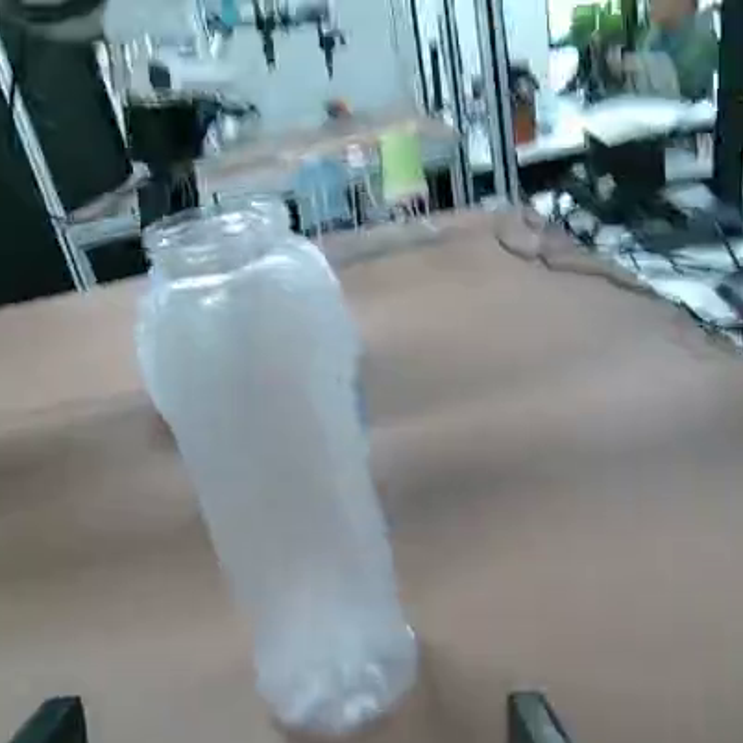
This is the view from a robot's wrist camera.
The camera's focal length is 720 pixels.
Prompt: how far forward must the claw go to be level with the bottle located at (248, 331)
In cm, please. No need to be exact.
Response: 11

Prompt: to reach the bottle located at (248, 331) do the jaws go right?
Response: Nope.

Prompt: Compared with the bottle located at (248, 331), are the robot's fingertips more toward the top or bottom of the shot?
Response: Bottom.

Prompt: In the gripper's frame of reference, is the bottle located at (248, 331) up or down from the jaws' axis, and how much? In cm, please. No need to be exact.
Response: 8 up

